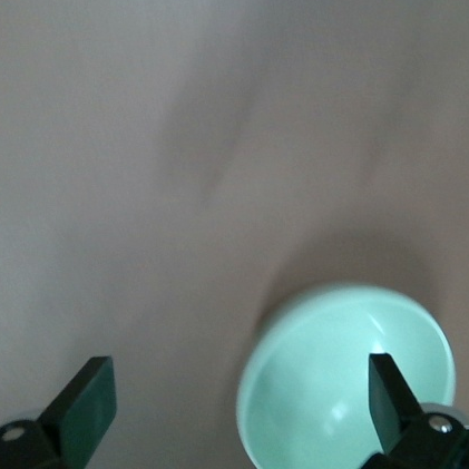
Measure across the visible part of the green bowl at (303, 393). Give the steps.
Physical span ≈ 12.5 cm
Opposite edges: (242, 441), (427, 313)
Apparent span = √((427 − 242)² + (441 − 313)²) = 225 px
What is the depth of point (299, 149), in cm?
27.0
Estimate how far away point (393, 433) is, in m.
0.118
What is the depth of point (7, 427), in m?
0.104
